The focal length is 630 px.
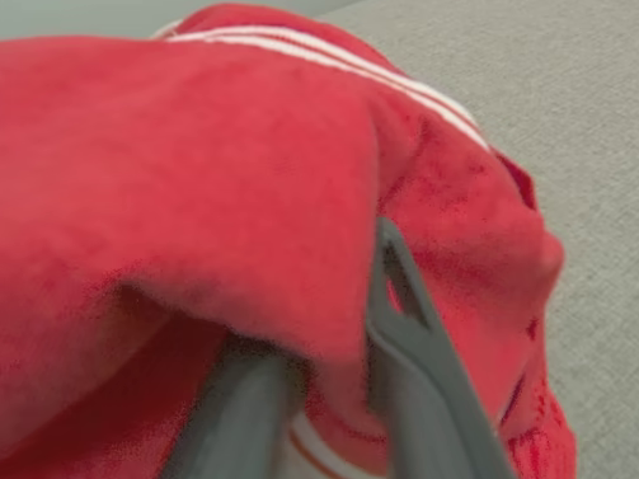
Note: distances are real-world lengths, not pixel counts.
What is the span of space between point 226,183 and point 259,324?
0.065 ft

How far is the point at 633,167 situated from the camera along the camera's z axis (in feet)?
0.94

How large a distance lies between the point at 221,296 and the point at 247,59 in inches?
1.77

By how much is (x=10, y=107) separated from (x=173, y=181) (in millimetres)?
36

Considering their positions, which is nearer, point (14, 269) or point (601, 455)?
point (14, 269)

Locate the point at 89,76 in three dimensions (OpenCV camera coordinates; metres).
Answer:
(-0.038, -0.027, 0.101)

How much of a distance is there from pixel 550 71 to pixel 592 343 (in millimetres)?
202

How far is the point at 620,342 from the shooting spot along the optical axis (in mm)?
214

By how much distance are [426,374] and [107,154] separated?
50 millimetres

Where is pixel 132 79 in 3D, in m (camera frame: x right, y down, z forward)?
(-0.030, -0.026, 0.099)

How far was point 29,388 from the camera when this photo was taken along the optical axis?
75 mm

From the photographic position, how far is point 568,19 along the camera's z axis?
414mm

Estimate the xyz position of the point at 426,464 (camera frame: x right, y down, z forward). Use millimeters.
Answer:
(11, 23, 63)

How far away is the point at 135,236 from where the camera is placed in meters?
0.07

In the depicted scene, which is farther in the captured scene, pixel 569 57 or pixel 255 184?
pixel 569 57

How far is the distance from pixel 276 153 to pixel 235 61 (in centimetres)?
2.2

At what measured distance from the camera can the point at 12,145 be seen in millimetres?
89

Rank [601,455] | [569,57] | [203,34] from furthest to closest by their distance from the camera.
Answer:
1. [569,57]
2. [601,455]
3. [203,34]

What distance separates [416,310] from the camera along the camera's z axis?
8.4 cm

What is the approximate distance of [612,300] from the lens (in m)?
0.23

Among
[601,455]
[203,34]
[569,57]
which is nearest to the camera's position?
[203,34]

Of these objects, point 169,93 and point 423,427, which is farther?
point 169,93

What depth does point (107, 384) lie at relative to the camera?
3.20 inches
